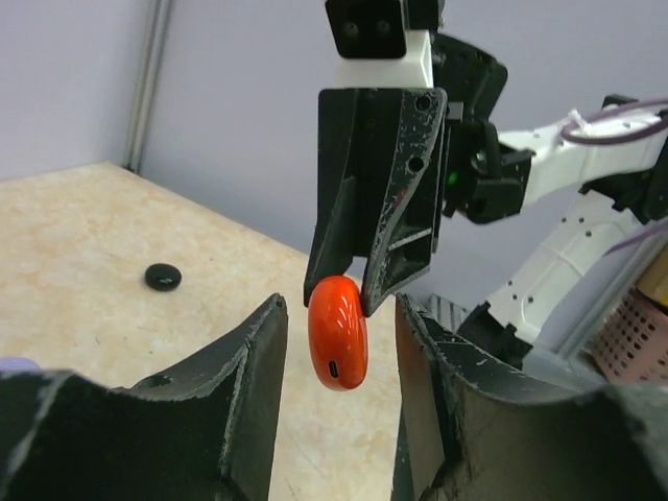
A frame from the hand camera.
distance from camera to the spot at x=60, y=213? The camera is 629 mm from the spot at x=60, y=213.
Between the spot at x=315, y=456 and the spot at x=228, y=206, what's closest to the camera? The spot at x=315, y=456 is nearer.
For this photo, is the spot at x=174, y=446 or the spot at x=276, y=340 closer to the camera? the spot at x=174, y=446
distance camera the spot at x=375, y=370 Roughly 589 mm.
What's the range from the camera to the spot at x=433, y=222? Close to 230 mm.
